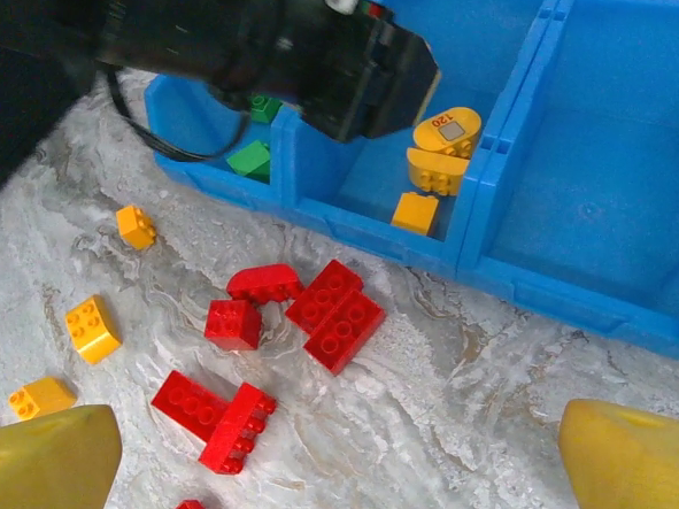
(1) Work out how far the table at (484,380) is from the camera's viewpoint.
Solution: The range from the camera to the table at (484,380) is 13.3 inches.
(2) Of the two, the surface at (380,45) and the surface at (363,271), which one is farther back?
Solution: Of the pair the surface at (380,45) and the surface at (363,271), the one farther out is the surface at (363,271).
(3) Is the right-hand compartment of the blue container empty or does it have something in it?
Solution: The part of the right-hand compartment that I can see is empty.
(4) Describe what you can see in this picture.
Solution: Red and yellow toy bricks lie scattered on a grey marbled surface beside a blue divided container holding green and yellow bricks, with a dark robotic arm or gripper reaching over it and two yellow fingertips at the bottom corners.
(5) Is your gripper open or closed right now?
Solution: It is open.
